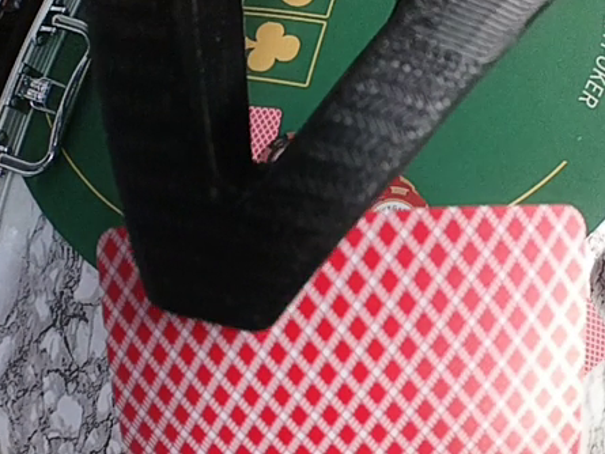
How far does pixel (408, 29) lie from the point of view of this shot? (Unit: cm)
3.6
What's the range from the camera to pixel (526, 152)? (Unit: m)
0.218
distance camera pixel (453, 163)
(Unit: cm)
22.4
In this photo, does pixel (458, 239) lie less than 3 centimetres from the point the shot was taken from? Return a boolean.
false
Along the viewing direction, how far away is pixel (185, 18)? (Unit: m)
0.037
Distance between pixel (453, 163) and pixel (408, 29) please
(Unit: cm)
20.0
